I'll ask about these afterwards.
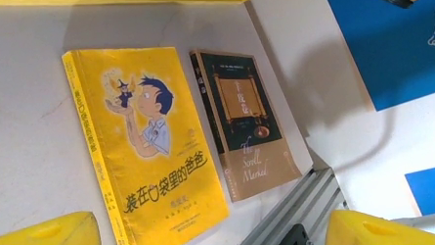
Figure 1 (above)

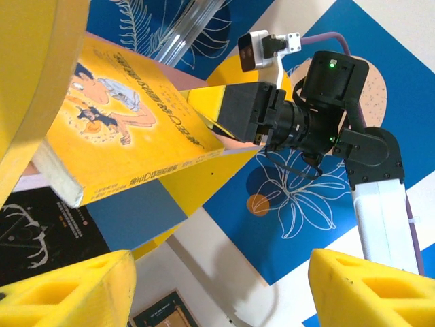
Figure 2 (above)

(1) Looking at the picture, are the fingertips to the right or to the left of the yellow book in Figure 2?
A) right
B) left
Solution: A)
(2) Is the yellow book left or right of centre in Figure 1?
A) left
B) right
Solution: A)
